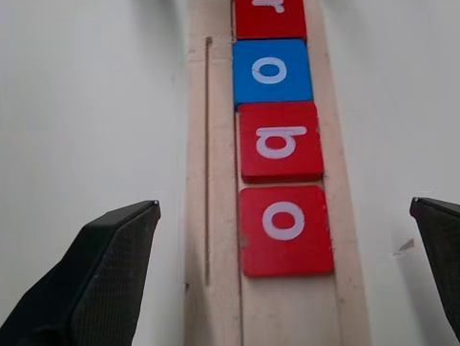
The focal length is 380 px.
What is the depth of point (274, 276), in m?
0.114
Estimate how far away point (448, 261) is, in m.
0.086
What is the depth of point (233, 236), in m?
0.121
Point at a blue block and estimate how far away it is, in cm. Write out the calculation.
Pixel: (269, 67)
Endpoints: (233, 74), (308, 66)
Span in pixels = sqrt((308 - 233)^2 + (74 - 66)^2) = 75 px
Real span ≈ 2.8 cm
Distance = focal length * real span / span in pixels = 380 * 2.8 / 75 = 14.2 cm
